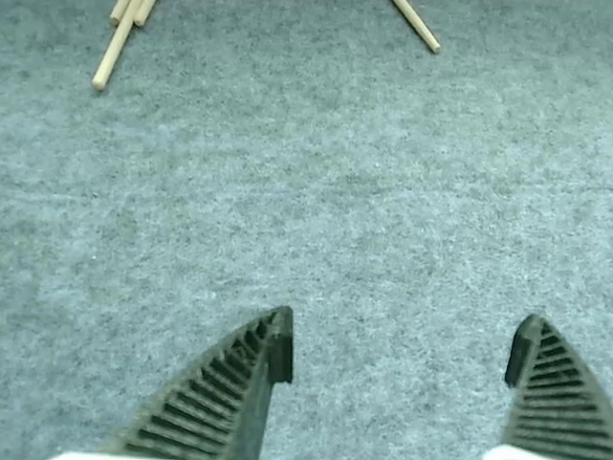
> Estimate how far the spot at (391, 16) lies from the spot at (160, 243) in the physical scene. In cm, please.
19 cm.
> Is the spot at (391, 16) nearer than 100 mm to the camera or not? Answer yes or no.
No.
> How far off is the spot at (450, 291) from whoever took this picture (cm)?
20 cm.
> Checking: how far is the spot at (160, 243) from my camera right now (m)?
0.20 m.
